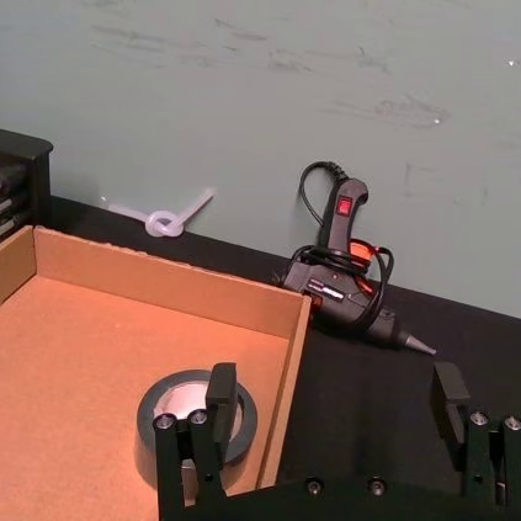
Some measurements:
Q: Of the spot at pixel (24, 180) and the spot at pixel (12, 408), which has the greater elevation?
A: The spot at pixel (24, 180)
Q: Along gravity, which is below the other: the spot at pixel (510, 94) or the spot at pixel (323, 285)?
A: The spot at pixel (323, 285)
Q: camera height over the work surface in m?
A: 0.235 m
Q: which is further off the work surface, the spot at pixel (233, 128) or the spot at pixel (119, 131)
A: The spot at pixel (233, 128)
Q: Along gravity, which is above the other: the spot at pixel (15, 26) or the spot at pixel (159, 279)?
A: The spot at pixel (15, 26)
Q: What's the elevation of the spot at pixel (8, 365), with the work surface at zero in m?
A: 0.000 m
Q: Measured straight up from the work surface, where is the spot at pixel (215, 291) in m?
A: 0.025 m
